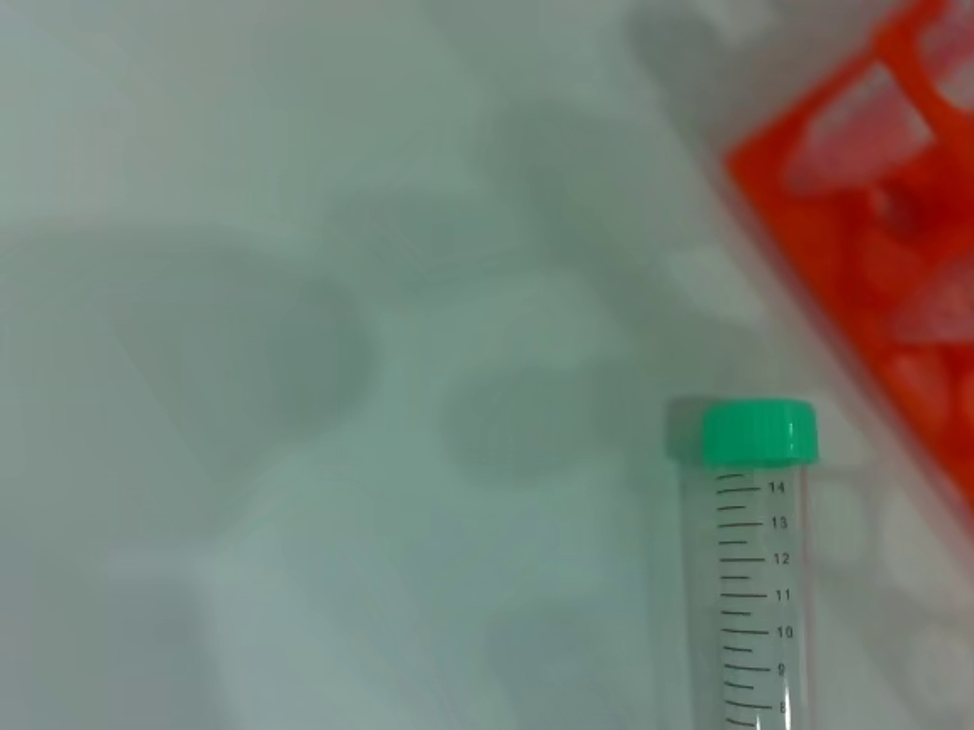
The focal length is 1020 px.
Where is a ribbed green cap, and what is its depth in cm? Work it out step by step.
Location: (771, 433)
Edge pixels: (704, 433), (816, 433)
Apparent size = 816 - 704 = 112 px
Physical size ≈ 1.8 cm
Distance from the camera = focal length · physical size / apparent size = 1020 · 1.8 / 112 = 16.4 cm
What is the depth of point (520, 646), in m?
0.16
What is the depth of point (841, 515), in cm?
18.9
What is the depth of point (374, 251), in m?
0.17
